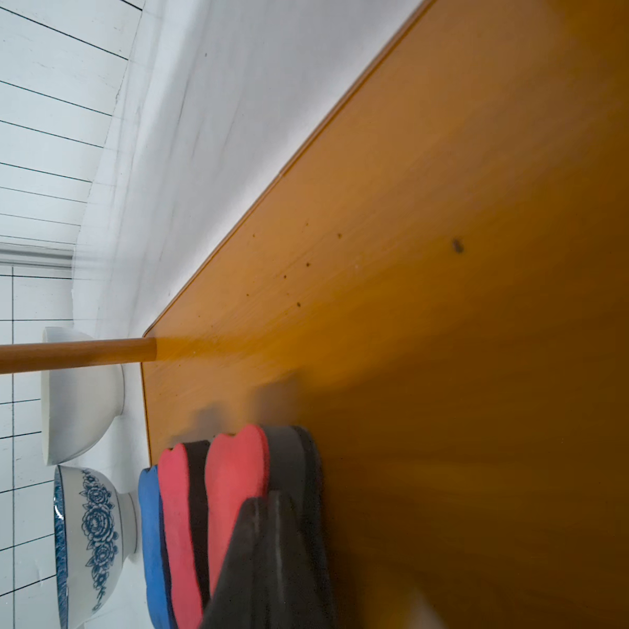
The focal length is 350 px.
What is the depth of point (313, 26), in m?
0.124
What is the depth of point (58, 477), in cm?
30.4
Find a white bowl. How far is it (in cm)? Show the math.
Position in the image: (82, 394)
Edges: (42, 416), (121, 413)
Span in the image = sqrt((121 - 42)^2 + (416 - 413)^2) = 79 px
True span ≈ 6.9 cm
Distance from the camera = focal length * true span / span in the image = 350 * 6.9 / 79 = 30.6 cm
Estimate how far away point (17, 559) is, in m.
0.584
